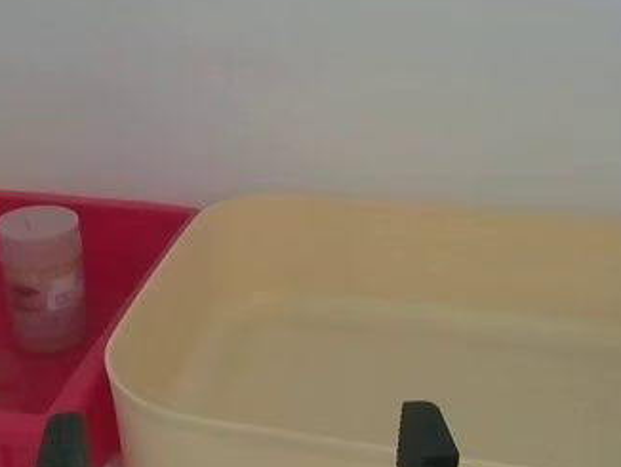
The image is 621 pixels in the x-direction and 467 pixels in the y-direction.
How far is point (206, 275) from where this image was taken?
46.5 centimetres

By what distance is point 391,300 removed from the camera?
1.668 ft

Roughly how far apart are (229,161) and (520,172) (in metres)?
0.192

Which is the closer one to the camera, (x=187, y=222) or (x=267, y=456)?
(x=267, y=456)

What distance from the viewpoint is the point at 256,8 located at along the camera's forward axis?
482 mm

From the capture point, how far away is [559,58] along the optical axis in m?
0.464

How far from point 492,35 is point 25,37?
312 mm

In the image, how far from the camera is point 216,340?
1.521ft

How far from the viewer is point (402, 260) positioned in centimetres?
50.2

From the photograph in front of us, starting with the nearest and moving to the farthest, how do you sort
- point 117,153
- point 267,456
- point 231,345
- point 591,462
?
1. point 267,456
2. point 591,462
3. point 231,345
4. point 117,153

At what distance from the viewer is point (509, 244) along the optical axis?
1.602 feet

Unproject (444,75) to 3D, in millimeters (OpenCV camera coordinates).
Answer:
(81, -97, 479)

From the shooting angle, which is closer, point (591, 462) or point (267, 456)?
point (267, 456)

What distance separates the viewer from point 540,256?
19.17 inches

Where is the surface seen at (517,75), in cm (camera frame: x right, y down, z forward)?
(12.2, -9.5, 47.2)

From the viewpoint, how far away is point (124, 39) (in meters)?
0.503

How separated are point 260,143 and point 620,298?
24.8 centimetres

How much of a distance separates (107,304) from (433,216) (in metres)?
0.219

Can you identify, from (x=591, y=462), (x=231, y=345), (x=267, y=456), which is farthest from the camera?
(x=231, y=345)

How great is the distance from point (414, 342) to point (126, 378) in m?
0.213

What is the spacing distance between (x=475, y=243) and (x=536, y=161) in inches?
2.46

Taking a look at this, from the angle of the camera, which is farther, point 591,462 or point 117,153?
point 117,153

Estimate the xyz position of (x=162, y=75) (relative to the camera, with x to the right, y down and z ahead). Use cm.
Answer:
(-10.2, -10.8, 50.9)
